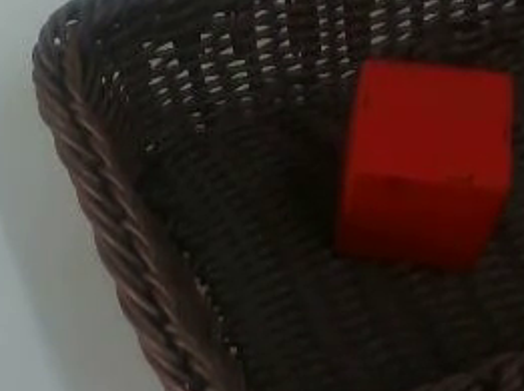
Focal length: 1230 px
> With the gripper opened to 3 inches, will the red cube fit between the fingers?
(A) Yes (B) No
(A)
